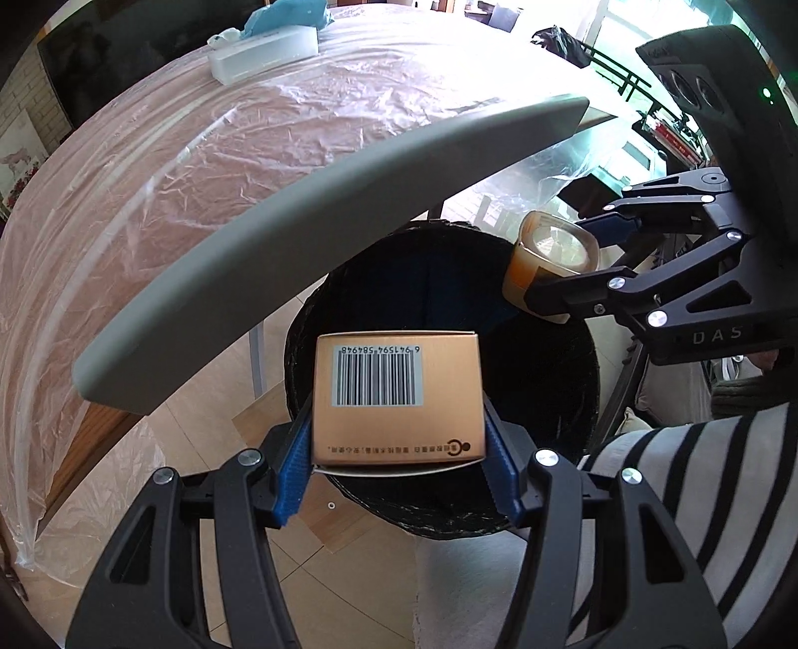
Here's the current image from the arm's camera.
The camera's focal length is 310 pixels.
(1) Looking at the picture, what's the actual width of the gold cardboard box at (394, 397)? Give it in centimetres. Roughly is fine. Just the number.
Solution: 5
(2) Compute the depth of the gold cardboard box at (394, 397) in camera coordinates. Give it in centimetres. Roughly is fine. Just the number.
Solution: 9
